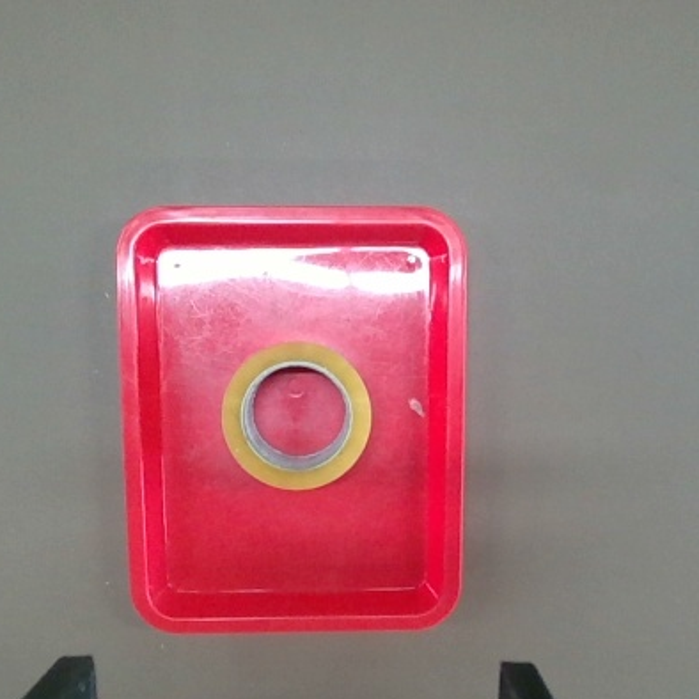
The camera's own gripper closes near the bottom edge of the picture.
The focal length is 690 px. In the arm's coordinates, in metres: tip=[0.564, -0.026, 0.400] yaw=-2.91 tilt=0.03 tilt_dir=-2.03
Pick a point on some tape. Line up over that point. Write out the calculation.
Tape: at (286, 471)
Where the gripper would land: (319, 466)
Gap right in the image ≈ -0.025 m
Gap up in the image ≈ -0.002 m
Image right, in the arm's axes = (cos(yaw), sin(yaw)) = (cos(-2.91), sin(-2.91)) = (-0.973, -0.230)
Image up, in the arm's axes = (-sin(yaw), cos(yaw)) = (0.230, -0.973)
Move = gap right × image right + gap up × image up = -0.025 × (-0.973, -0.230) + (-0.002) × (0.230, -0.973) = (0.024, 0.008) m
New position = tip + move = (0.564, -0.026) + (0.024, 0.008) = (0.588, -0.018) m
Length of the move = √(0.024² + 0.008²) = 0.025 m
Lined up before moving (within 0.02 m)? 0.025 ≥ 0.02, so no
